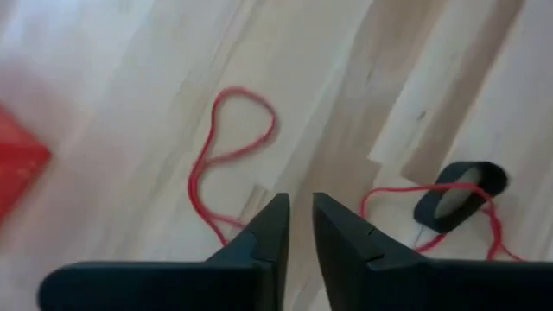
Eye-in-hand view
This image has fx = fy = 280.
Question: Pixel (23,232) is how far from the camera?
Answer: about 188 millimetres

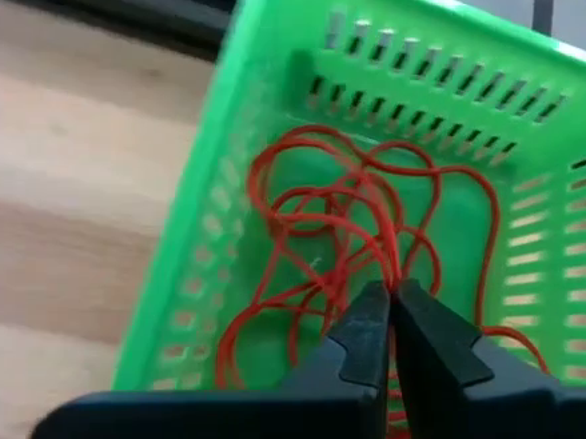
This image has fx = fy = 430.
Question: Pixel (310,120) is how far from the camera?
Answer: about 151 millimetres

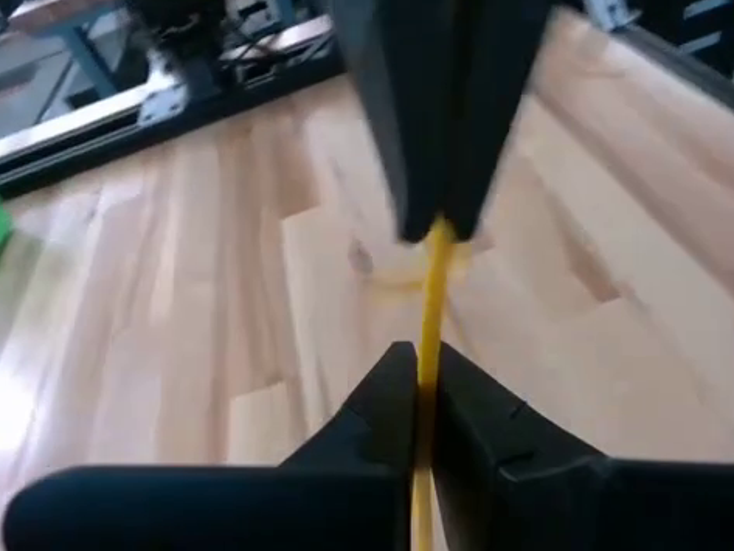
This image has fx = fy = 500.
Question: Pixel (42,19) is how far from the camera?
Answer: about 1327 millimetres

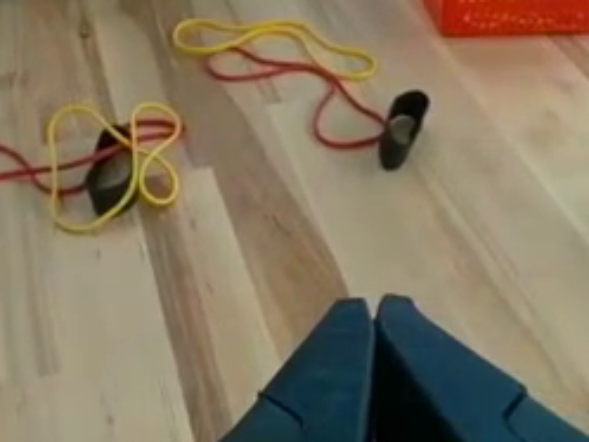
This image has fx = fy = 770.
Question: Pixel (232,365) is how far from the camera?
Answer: about 337 millimetres

